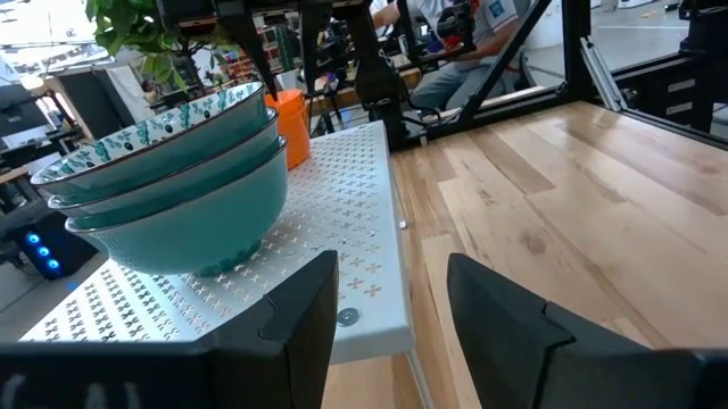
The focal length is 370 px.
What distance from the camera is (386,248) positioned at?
0.179 meters

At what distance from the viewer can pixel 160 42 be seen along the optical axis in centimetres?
53.1

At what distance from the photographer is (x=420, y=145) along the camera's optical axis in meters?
0.740

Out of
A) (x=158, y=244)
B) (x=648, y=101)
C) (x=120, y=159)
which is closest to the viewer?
(x=120, y=159)

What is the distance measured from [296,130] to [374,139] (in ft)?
0.251

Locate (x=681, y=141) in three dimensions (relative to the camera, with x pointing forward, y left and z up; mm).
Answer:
(470, -406, 85)

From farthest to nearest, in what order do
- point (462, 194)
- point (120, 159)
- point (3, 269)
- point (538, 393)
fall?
point (3, 269) > point (462, 194) > point (120, 159) > point (538, 393)

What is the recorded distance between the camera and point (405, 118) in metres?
0.750

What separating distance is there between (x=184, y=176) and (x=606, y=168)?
48.9cm

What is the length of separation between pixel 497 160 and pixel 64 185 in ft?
1.776

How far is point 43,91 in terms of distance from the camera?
11.940ft

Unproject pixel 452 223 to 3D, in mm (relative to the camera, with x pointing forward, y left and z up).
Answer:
(452, -104, -19)

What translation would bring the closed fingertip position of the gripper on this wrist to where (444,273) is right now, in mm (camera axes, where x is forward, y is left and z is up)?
(263, -68, -47)

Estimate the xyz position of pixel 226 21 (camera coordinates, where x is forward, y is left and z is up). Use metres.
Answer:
(0.314, 0.120, 0.160)

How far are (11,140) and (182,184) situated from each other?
455.9 centimetres

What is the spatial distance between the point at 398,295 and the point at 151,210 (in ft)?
0.382

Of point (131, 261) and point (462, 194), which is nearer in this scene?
point (131, 261)

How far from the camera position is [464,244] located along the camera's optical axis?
0.404m

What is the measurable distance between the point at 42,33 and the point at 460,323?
5108 mm

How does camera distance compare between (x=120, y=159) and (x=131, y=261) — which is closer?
(x=120, y=159)

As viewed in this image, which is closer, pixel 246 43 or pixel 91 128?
pixel 246 43

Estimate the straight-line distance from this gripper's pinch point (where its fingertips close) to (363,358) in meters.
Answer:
0.057

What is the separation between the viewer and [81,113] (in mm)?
3548

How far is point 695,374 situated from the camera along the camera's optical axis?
3.7 cm

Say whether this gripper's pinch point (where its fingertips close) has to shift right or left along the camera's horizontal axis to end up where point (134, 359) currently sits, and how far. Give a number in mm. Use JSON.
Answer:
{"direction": "left", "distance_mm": 32}

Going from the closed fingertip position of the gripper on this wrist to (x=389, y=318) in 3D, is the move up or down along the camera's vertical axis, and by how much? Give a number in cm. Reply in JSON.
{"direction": "down", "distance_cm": 2.4}

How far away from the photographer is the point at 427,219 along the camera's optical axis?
0.475 m
